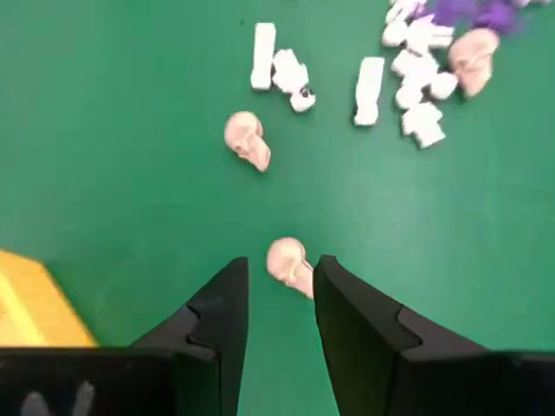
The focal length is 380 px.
How far does the camera sit from the surface at column 368, row 60?
A. 22 centimetres
B. 13 centimetres
C. 7 centimetres
D. 4 centimetres
A. 22 centimetres
How far into the scene is the surface at column 289, row 355, counting from the camera?
A. 27 centimetres
B. 19 centimetres
C. 10 centimetres
D. 14 centimetres
B. 19 centimetres
Distance of the surface at column 348, row 366 relative to the surface at column 289, row 355?
A. 12 centimetres
B. 6 centimetres
C. 3 centimetres
A. 12 centimetres
Estimate the real-world distance between the surface at column 423, row 250 and the surface at column 345, row 68.
A. 11 centimetres
B. 5 centimetres
A. 11 centimetres
Depth check: which is nearer the camera, the surface at column 348, row 366 or the surface at column 423, row 250?
A. the surface at column 348, row 366
B. the surface at column 423, row 250
A. the surface at column 348, row 366
Compare the depth of the surface at column 383, row 335 and the surface at column 153, row 195; which is closer to the camera?
A. the surface at column 153, row 195
B. the surface at column 383, row 335
B. the surface at column 383, row 335
How far away does the surface at column 345, row 68 sit from the point where this was shot?
A. 46 centimetres
B. 22 centimetres
B. 22 centimetres
